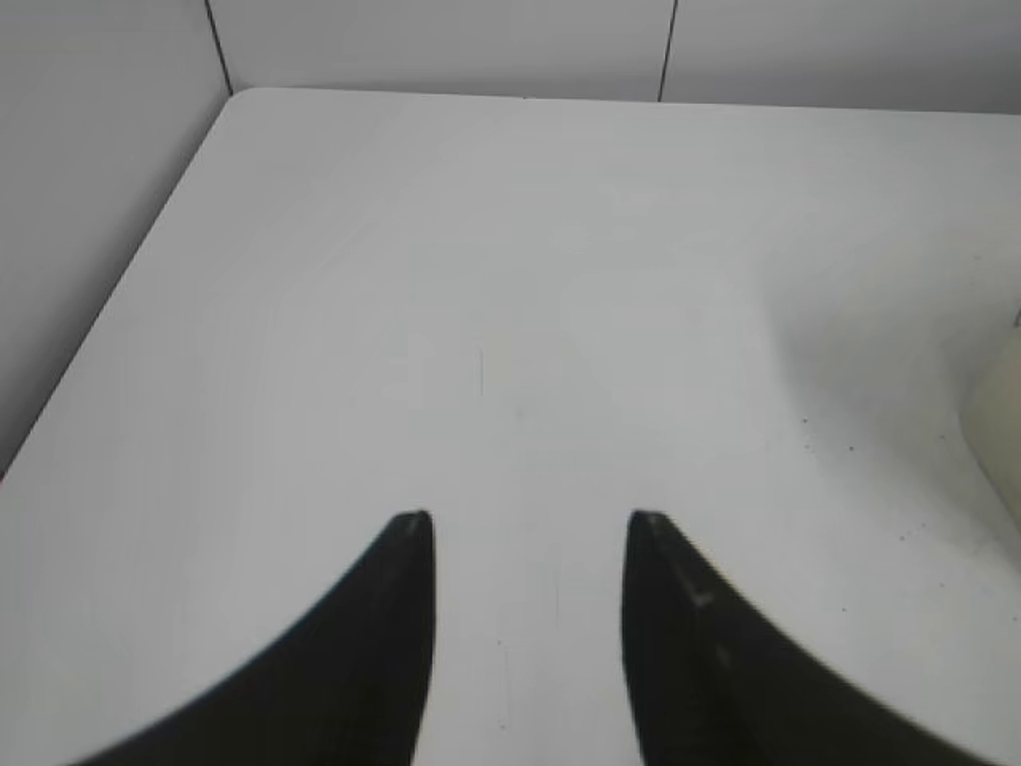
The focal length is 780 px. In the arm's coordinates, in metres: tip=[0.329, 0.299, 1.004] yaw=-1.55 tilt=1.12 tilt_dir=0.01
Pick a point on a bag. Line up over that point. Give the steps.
Bag: pixel (1007, 414)
Where the gripper would land: below the picture
Gap right in the picture ~ 0.253 m
Gap up in the picture ~ 0.200 m
Picture right, in the arm's axes = (cos(yaw), sin(yaw)) = (cos(-1.55), sin(-1.55)) = (0.021, -1.000)
Picture up, in the arm's axes = (-sin(yaw), cos(yaw)) = (1.000, 0.021)
Move = gap right * picture right + gap up * picture up = 0.253 * (0.021, -1.000) + 0.200 * (1.000, 0.021) = (0.205, -0.249) m
Goal = tip + move = (0.329, 0.299) + (0.205, -0.249) = (0.534, 0.050) m
Distance to move = sqrt(0.205**2 + (-0.249)**2) = 0.323 m
Already lined up (within 0.02 m)? 0.323 >= 0.02, so no
